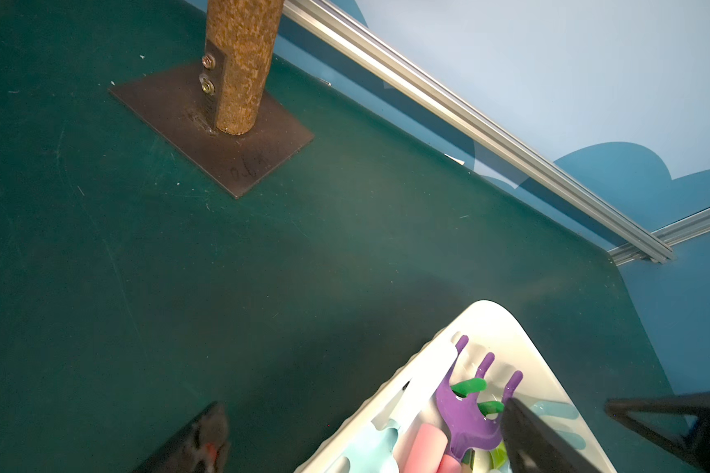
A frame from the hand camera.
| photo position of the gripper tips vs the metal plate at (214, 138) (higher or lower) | lower |
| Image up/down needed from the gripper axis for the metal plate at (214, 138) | up |
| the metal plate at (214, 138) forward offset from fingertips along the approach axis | 223 millimetres |
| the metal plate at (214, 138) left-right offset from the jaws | left 148 millimetres |
